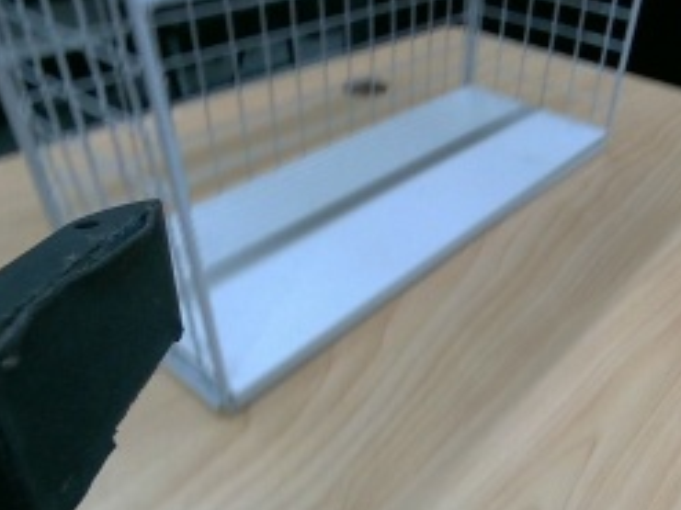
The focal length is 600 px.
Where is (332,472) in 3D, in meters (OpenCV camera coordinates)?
(-0.003, 0.096, 0.269)

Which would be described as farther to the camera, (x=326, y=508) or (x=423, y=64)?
(x=423, y=64)

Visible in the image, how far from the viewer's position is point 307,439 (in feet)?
0.931

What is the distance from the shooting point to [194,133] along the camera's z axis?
53.5 cm

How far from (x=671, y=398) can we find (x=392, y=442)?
0.470ft

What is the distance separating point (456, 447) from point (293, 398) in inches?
3.27

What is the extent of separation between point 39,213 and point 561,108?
451 millimetres

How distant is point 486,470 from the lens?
0.863 ft

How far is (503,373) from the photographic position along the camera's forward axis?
0.306 meters

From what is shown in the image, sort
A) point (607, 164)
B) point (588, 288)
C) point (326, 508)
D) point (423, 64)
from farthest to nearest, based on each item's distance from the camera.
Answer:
point (423, 64)
point (607, 164)
point (588, 288)
point (326, 508)

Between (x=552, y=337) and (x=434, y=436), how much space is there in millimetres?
96

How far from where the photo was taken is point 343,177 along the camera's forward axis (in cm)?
44.3

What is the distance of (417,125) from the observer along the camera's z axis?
508 millimetres

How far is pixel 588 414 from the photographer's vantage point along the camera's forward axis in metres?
0.282

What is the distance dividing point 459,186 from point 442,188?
0.54 inches

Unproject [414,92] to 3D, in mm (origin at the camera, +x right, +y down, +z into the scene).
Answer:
(77, -165, 599)

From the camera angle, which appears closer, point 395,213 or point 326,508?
point 326,508

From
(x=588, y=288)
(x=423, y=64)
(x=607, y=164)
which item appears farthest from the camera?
(x=423, y=64)

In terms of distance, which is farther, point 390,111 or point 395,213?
point 390,111

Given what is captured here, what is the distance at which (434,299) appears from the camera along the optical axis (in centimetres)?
35.6

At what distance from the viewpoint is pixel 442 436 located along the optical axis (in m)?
0.279

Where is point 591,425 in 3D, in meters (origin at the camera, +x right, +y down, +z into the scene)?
(0.121, 0.083, 0.276)

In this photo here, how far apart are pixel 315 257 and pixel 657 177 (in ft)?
0.987
